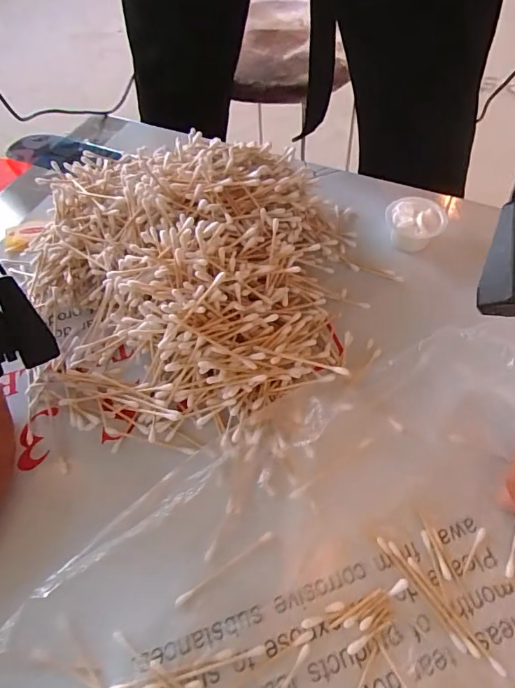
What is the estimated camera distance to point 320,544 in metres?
0.29

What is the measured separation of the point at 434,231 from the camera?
0.40 metres

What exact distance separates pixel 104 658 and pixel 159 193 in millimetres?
321

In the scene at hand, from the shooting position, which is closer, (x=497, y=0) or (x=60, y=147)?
(x=497, y=0)

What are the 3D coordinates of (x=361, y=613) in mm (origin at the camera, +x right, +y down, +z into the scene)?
(62, 160, 264)

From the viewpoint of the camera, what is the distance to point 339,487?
303 millimetres

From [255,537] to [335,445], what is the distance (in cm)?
8.3

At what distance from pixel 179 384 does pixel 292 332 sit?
0.316 ft

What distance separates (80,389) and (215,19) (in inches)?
20.26

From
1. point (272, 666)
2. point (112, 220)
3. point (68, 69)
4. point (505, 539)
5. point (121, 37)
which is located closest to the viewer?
point (272, 666)

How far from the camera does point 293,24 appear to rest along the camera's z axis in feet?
2.53

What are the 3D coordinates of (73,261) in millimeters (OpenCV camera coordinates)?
(-162, -72, 388)

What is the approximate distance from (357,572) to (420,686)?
6.4 cm

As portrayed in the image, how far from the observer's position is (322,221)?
0.44 metres

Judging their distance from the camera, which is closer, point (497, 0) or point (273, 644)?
point (273, 644)

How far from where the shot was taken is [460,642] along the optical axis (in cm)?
25.3

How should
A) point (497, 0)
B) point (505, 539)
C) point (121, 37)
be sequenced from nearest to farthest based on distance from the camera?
point (505, 539)
point (497, 0)
point (121, 37)

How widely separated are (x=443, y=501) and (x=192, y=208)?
28.8cm

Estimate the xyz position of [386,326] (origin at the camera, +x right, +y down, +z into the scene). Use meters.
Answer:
(0.110, -0.015, 0.376)

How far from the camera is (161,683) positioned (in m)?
0.25

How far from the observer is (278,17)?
0.77 m

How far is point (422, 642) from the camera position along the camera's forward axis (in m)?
0.26

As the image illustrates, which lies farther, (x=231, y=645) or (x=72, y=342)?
(x=72, y=342)
